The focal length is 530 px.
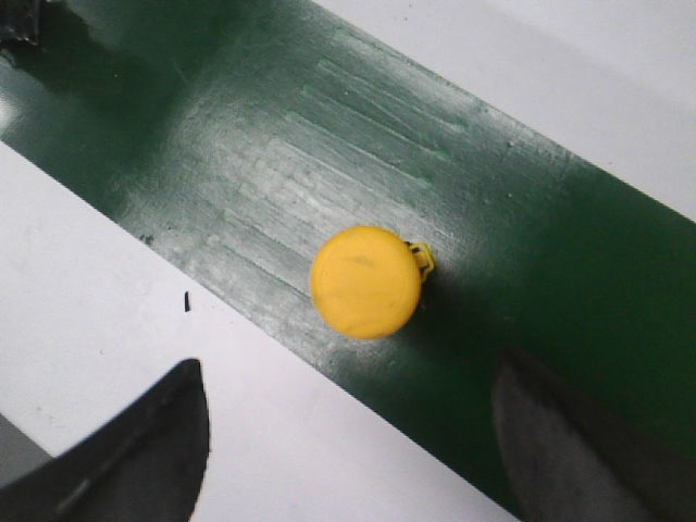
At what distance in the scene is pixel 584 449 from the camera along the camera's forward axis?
0.250 ft

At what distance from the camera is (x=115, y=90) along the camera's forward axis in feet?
0.921

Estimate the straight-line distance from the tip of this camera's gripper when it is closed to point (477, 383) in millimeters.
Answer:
139

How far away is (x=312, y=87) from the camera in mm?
264

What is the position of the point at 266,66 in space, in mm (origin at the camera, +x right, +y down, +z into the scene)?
(-39, -91, 268)

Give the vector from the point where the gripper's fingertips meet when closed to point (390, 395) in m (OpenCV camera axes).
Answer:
(0.018, 0.035, 0.130)

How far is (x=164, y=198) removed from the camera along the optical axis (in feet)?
0.891

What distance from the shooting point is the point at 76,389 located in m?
0.346

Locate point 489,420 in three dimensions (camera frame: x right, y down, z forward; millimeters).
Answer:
(64, 76, 239)

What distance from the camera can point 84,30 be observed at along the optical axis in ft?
0.941

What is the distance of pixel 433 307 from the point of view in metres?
0.246

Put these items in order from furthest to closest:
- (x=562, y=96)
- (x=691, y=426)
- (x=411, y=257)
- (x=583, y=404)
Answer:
1. (x=562, y=96)
2. (x=691, y=426)
3. (x=411, y=257)
4. (x=583, y=404)

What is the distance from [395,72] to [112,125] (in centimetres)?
14.8

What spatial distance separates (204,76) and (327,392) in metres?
0.190

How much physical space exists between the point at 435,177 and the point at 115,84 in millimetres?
173

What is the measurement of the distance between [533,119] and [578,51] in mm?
46

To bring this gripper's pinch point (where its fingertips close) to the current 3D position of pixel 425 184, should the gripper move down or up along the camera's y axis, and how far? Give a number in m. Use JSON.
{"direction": "up", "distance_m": 0.062}

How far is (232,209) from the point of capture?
266mm

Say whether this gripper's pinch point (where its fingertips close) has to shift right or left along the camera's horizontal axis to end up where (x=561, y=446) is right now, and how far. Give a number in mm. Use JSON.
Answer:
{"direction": "right", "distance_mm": 31}

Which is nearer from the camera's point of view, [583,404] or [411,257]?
[583,404]

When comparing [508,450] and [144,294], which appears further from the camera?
[144,294]

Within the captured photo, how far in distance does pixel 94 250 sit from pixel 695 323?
0.337m

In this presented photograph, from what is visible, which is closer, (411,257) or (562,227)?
(411,257)

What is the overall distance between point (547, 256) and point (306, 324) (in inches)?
4.52

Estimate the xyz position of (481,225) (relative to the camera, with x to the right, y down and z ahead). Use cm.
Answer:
(6.2, -1.0, 24.5)

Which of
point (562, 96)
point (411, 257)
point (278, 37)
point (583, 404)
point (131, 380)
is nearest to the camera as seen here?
point (583, 404)

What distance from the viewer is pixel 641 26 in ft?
1.014
